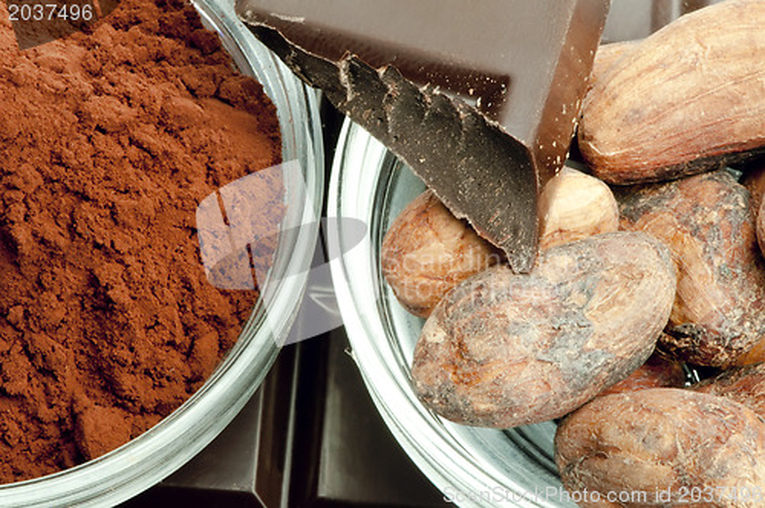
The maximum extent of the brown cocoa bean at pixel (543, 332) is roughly 23 mm.
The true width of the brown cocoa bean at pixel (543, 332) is 13 mm.
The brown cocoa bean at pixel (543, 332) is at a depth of 96 mm.
